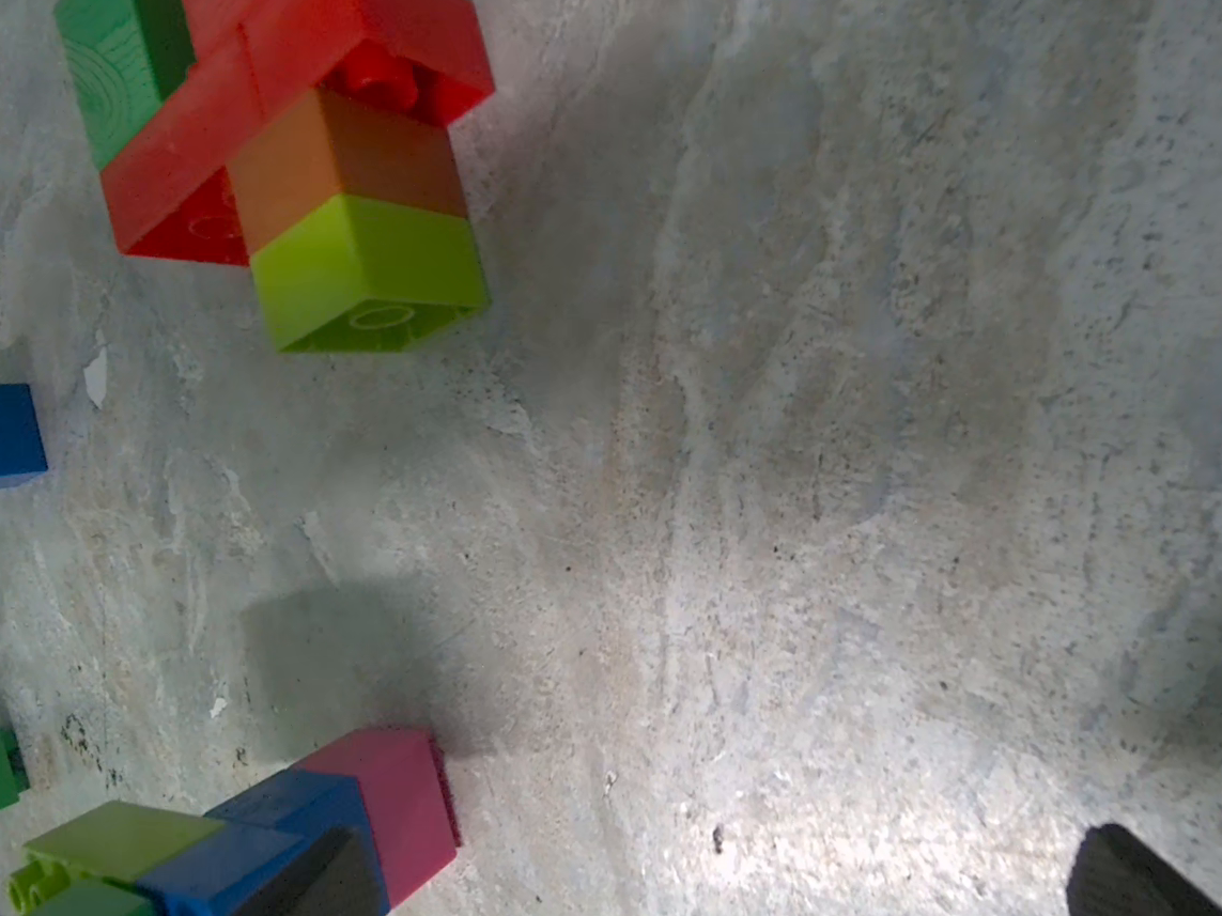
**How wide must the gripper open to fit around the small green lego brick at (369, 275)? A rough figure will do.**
Roughly 4 centimeters

